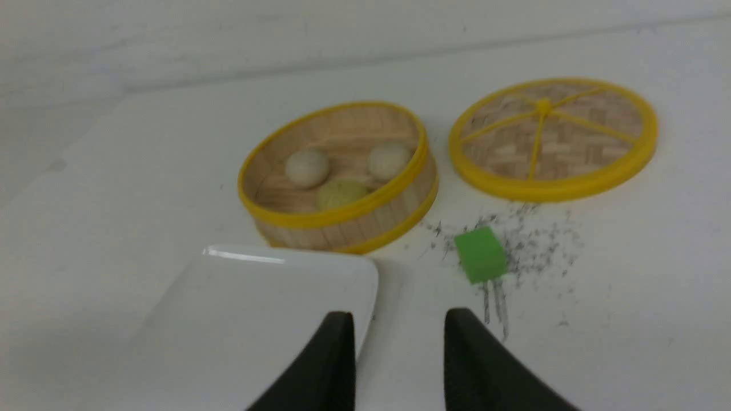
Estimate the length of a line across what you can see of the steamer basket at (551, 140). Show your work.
Real span ~ 21.4 cm
Edge pixels: (449, 143), (656, 136)
Span in the image = sqrt((656 - 449)**2 + (143 - 136)**2) = 207 px
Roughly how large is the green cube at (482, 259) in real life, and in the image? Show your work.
Real span ~ 4.6 cm
Edge pixels: (473, 230), (489, 279)
Span in the image = sqrt((489 - 473)**2 + (279 - 230)**2) = 52 px
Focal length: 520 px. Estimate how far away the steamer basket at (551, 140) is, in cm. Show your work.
Depth = focal length * real span / span in the image = 520 * 21.4 / 207 = 53.8 cm
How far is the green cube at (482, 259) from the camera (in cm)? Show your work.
Depth = focal length * real span / span in the image = 520 * 4.6 / 52 = 46.0 cm
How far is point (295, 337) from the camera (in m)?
0.471
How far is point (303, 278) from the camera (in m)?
0.523
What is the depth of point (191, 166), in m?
0.787
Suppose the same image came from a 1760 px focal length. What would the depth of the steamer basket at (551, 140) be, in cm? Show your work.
Depth = focal length * real span / span in the image = 1760 * 21.4 / 207 = 182.0 cm
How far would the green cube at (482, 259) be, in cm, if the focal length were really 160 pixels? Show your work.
Depth = focal length * real span / span in the image = 160 * 4.6 / 52 = 14.2 cm
